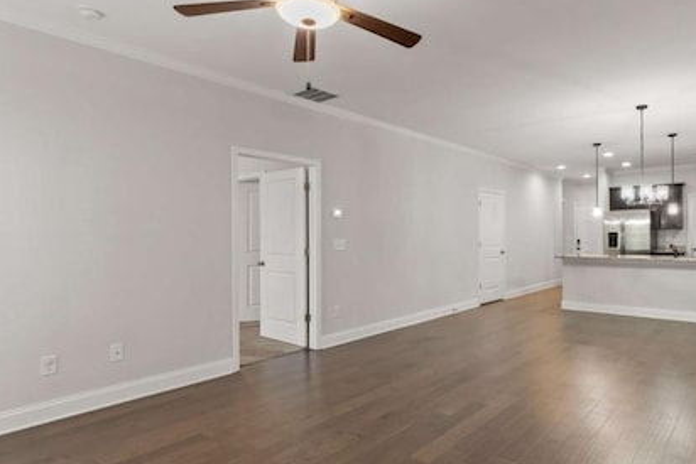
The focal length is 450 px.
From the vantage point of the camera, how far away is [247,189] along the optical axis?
7.14 m

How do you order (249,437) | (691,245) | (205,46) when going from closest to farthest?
(249,437) < (205,46) < (691,245)

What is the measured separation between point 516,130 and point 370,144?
2.12 metres

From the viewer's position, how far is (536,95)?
182 inches

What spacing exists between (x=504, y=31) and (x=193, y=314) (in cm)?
358

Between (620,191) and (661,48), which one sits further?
(620,191)

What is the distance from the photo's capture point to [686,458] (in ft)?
7.85

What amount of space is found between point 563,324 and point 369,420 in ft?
13.6

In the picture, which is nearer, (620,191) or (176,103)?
(176,103)

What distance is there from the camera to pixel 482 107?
5112 millimetres

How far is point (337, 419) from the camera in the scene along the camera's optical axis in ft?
11.0

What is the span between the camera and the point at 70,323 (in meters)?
3.74

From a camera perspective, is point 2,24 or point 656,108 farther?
point 656,108

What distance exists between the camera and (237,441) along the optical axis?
3.10 metres

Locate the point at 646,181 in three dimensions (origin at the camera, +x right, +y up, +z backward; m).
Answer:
(6.88, 1.17, -9.42)

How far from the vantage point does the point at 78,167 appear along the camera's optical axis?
149 inches

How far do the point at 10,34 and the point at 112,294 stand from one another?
1963 mm

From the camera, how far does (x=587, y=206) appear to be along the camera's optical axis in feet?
35.3

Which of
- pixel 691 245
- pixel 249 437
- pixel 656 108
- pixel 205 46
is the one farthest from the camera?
pixel 691 245

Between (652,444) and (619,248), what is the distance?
26.9 ft

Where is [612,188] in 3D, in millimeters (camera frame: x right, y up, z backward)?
(6056, 1003, -9461)

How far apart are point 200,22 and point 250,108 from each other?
4.46 feet

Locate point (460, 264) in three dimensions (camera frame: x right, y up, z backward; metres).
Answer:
(1.97, -0.55, -7.52)
